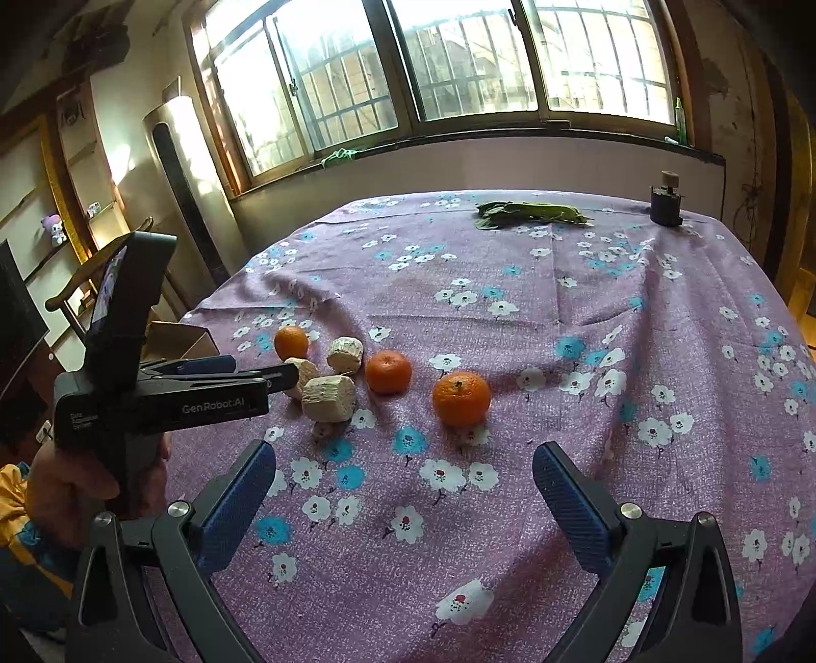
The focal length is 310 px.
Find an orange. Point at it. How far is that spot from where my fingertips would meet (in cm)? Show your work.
Where the fingertips would meet: pixel (406, 438), depth ≈ 12.9 cm
Orange: pixel (460, 399), depth ≈ 18.6 cm
Ahead = object depth − fingertip depth = 18.6 − 12.9 = 5.7 cm
Right of the fingertips ≈ 3.3 cm
Down from the fingertips ≈ -0.8 cm
Distance = √(ahead² + right² + down²) = √(5.7² + 3.3² + (-0.8)²) = 6.6 cm
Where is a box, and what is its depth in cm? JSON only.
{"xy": [168, 339], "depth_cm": 39.7}
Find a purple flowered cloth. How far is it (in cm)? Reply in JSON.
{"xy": [638, 343], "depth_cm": 18.3}
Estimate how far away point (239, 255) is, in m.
1.838
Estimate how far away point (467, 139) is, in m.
1.027
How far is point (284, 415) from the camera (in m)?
0.243
